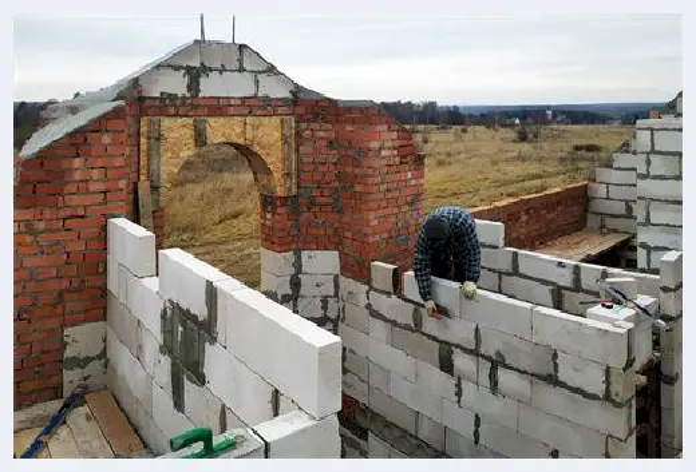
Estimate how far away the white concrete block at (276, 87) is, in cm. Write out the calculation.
Endpoints: (258, 86), (294, 86)
Actual size: about 36.9 cm
Apparent size = 294 - 258 = 36 px
Focal length: about 670 px
Distance from the camera = focal length * actual size / apparent size = 670 * 36.9 / 36 = 686.8 cm
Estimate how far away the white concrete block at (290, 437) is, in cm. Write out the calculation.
Endpoints: (251, 429), (339, 429)
Actual size: about 36.6 cm
Apparent size = 339 - 251 = 88 px
Distance from the camera = focal length * actual size / apparent size = 670 * 36.6 / 88 = 278.7 cm
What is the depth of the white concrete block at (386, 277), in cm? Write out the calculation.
Endpoints: (384, 262), (384, 292)
Actual size: about 29.9 cm
Apparent size = 292 - 262 = 30 px
Distance from the camera = focal length * actual size / apparent size = 670 * 29.9 / 30 = 667.8 cm
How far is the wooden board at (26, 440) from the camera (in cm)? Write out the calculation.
Endpoints: (13, 449), (48, 449)
Actual size: about 23.9 cm
Apparent size = 48 - 13 = 35 px
Distance from the camera = focal length * actual size / apparent size = 670 * 23.9 / 35 = 457.5 cm
